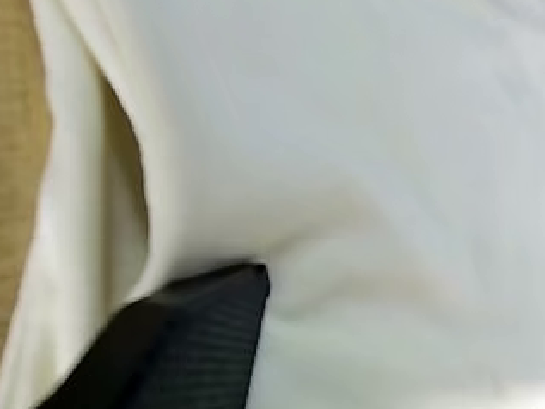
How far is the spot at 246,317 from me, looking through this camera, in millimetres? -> 87 millimetres
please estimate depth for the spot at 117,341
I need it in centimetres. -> 7 centimetres
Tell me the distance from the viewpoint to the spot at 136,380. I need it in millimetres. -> 65 millimetres
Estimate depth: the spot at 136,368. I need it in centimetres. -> 7 centimetres
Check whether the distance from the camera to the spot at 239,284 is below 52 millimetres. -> Nope
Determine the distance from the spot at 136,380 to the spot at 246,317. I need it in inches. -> 1 inch
